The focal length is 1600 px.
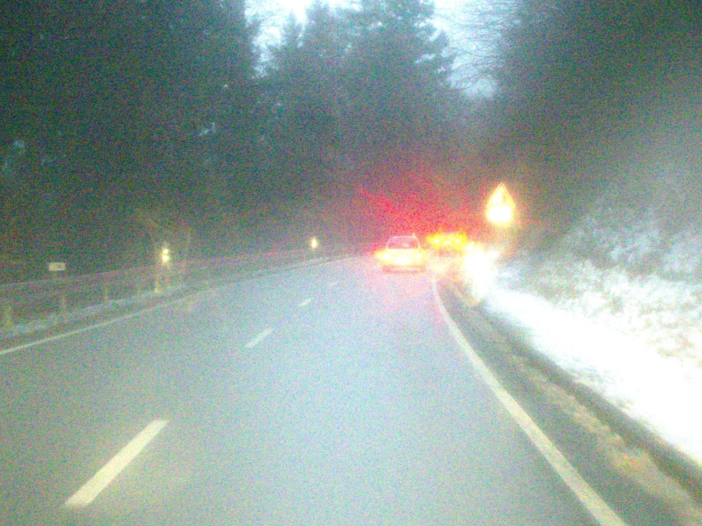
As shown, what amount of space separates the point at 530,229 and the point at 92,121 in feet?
41.7

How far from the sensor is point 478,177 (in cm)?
4552

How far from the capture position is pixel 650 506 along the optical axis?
9.02m

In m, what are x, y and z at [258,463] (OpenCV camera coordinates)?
(-0.61, 1.31, 10.50)

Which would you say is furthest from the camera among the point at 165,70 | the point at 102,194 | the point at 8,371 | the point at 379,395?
the point at 165,70

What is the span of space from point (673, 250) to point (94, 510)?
14.8 metres

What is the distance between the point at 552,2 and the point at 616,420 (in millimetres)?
33339

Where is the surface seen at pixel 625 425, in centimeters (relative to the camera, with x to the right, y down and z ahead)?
(214, 125, 1245)

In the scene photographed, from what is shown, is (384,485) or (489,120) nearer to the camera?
(384,485)

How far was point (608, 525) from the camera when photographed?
8328 mm

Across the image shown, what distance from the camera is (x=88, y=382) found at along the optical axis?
52.3 ft

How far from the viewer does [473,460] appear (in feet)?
34.9

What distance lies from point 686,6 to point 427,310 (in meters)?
18.8

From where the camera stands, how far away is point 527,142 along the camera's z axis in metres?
45.2

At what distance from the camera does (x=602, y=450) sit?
11177 mm

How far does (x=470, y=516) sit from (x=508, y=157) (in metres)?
37.1

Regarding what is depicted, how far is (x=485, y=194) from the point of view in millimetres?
45445

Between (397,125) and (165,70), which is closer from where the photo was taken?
(397,125)

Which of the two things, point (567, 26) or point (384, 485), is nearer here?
point (384, 485)

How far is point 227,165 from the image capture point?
2497 inches

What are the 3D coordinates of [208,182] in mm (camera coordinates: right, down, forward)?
(-5597, -3130, 62674)

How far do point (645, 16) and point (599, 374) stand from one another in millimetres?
19578

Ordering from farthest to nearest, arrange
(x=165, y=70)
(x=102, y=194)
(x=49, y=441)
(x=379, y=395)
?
(x=165, y=70), (x=102, y=194), (x=379, y=395), (x=49, y=441)
